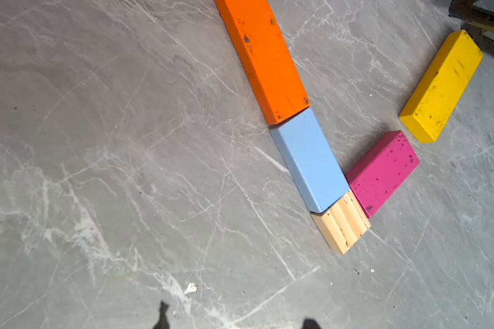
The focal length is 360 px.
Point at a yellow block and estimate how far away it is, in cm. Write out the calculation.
Pixel: (429, 107)
Edge pixels: (413, 135), (470, 39)
Apparent size = √((470 - 413)² + (135 - 39)²) = 112 px
Physical size ≈ 9.4 cm
Distance = focal length · physical size / apparent size = 360 · 9.4 / 112 = 30.2 cm
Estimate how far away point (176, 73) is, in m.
0.22
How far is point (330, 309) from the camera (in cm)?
25.1
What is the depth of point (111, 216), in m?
0.20
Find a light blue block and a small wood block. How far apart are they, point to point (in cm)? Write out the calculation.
Light blue block: pixel (301, 143), depth ≈ 23.4 cm
Small wood block: pixel (344, 223), depth ≈ 24.2 cm
Difference in the image plane ≈ 5.9 cm
Depth difference = 24.2 - 23.4 = 0.8 cm
Straight-line distance = √(difference in the image plane² + depth difference²) = √(5.9² + 0.8²) = 6.0 cm
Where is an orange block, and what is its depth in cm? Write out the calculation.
Pixel: (240, 0)
Edge pixels: (240, 58), (284, 39)
Apparent size = √((284 - 240)² + (58 - 39)²) = 48 px
Physical size ≈ 3.2 cm
Distance = focal length · physical size / apparent size = 360 · 3.2 / 48 = 24.0 cm
